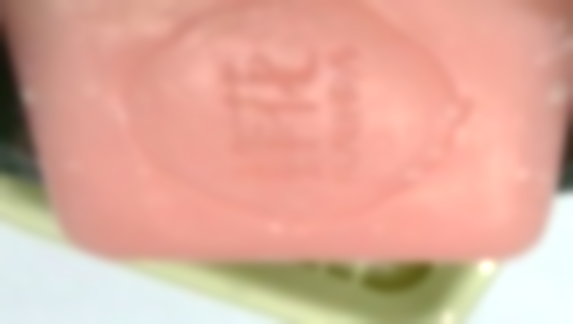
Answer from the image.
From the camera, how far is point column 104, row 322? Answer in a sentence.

Point column 104, row 322 has a depth from the camera of 179 millimetres.

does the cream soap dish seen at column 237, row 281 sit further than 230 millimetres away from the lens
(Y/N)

N

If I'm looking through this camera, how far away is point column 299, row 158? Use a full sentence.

The distance from the camera to point column 299, row 158 comes out to 76 millimetres.

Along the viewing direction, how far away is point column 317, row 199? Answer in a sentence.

Relative to the camera, point column 317, row 199 sits at a depth of 78 millimetres.

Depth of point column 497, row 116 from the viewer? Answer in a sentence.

From the viewpoint of this photo, point column 497, row 116 is 71 millimetres away.

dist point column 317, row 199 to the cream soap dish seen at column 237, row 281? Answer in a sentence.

The distance from point column 317, row 199 to the cream soap dish seen at column 237, row 281 is 62 millimetres.

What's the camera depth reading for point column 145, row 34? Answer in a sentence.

As far as I can tell, point column 145, row 34 is 71 millimetres from the camera.

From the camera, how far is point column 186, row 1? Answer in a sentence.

Point column 186, row 1 lies at roughly 69 millimetres from the camera.

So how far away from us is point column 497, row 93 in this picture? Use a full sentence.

The distance from the camera to point column 497, row 93 comes out to 69 millimetres.

